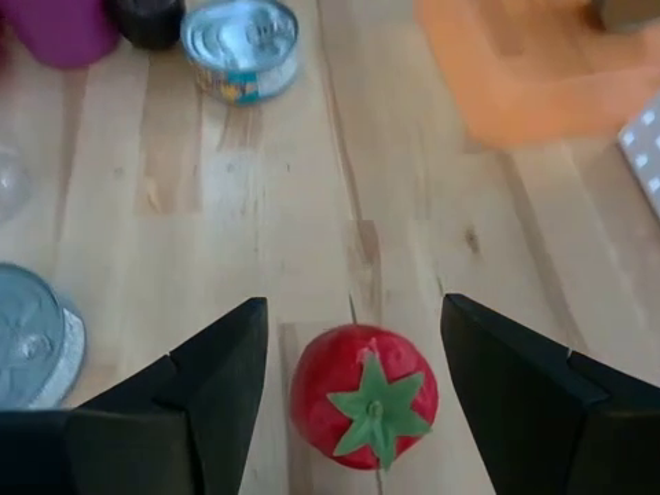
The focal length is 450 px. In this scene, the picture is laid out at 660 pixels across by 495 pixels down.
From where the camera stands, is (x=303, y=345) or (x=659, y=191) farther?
(x=659, y=191)

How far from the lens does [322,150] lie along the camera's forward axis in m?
0.314

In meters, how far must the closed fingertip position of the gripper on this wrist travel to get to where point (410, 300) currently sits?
0.163

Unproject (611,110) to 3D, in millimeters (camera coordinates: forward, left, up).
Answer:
(344, -216, 105)

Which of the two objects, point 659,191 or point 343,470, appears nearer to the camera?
point 343,470

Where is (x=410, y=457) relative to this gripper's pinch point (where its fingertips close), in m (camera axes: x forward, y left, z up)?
(0.120, -0.032, -0.090)

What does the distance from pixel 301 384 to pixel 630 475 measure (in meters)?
0.157

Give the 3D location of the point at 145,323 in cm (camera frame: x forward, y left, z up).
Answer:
(25.3, 10.6, -4.3)

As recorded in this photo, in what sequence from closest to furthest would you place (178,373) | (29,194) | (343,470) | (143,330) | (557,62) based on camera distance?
(178,373)
(343,470)
(143,330)
(29,194)
(557,62)

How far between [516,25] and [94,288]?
0.391 metres

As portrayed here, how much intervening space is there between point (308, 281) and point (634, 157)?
0.244m

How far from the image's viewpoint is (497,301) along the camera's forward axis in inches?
10.63

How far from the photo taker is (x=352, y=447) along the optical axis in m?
0.183

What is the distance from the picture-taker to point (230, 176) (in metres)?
0.301

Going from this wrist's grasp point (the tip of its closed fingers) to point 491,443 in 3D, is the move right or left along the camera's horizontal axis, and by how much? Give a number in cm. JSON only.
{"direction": "right", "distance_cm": 2.2}

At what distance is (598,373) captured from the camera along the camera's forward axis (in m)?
0.068

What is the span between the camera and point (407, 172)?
31.0cm

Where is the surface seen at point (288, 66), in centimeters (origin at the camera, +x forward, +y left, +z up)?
(32.2, 3.1, 13.1)

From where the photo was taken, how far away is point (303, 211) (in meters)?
0.291

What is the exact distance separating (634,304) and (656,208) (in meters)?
0.074

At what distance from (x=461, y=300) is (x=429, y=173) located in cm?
22.0

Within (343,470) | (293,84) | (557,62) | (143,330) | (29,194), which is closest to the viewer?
(343,470)

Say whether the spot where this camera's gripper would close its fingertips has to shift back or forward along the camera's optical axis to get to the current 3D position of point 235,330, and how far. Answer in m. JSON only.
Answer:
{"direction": "back", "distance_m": 0.026}

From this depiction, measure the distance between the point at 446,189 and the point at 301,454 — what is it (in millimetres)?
189

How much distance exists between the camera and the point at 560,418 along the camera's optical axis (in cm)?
6.4

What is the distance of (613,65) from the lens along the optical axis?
368mm

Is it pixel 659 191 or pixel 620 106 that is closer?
pixel 659 191
